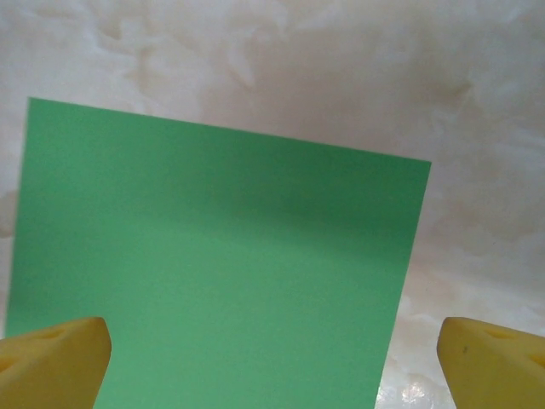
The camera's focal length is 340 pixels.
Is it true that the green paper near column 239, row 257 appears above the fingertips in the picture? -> Yes.
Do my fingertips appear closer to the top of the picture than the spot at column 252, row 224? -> No.
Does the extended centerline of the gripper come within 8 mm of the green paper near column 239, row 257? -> No.
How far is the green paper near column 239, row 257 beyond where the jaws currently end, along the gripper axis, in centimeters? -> 5.7
